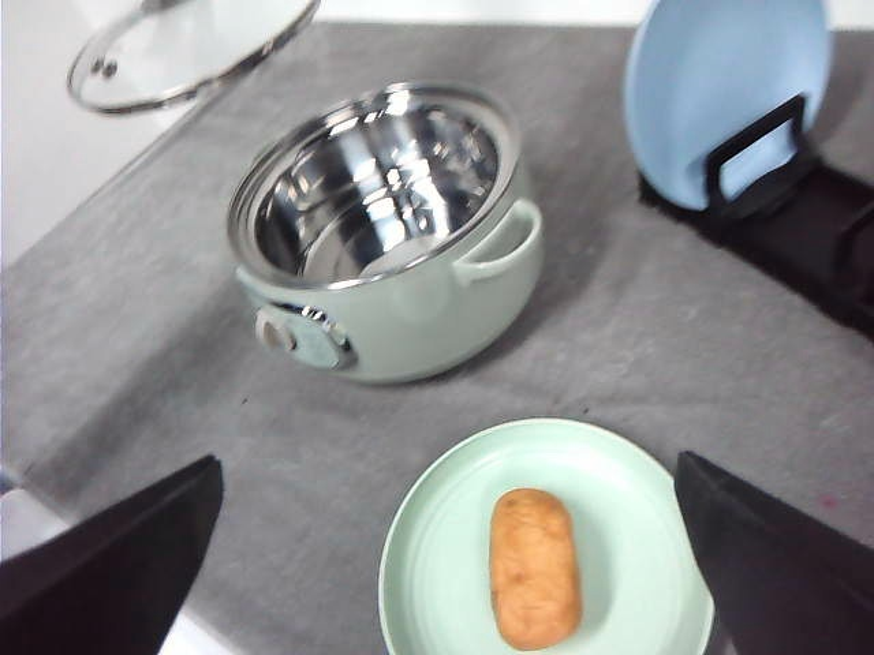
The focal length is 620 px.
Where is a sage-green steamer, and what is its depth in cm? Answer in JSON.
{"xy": [398, 220], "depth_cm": 59.4}
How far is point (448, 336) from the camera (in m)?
0.460
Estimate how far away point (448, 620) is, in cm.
38.9
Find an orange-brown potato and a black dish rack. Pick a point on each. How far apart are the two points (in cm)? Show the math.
Orange-brown potato: at (536, 565), depth ~ 35.0 cm
Black dish rack: at (806, 232), depth ~ 49.9 cm
Offset in the image plane ~ 31.8 cm
Depth offset = 49.9 - 35.0 = 14.9 cm
Total distance = sqrt(offset in the image plane**2 + depth offset**2) = sqrt(31.8**2 + 14.9**2) = 35.1 cm
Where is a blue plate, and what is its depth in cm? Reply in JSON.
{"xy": [724, 82], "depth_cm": 51.3}
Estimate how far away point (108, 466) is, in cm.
54.9
